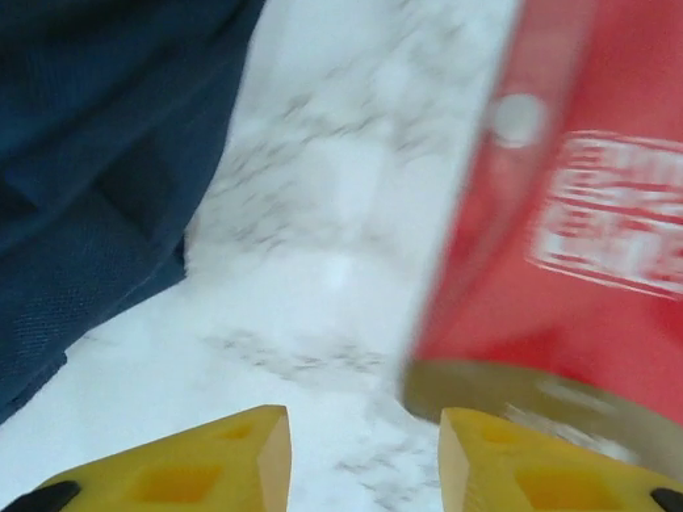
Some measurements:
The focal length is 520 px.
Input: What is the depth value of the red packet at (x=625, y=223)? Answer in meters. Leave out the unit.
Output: 0.115
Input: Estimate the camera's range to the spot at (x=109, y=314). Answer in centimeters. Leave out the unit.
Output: 16.2
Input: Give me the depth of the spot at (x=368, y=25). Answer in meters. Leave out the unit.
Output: 0.254
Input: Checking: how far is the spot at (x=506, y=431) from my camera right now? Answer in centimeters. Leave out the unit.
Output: 7.8
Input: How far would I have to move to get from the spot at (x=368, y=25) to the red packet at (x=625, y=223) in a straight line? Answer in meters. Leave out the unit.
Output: 0.182
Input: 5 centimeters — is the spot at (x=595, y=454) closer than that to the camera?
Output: no
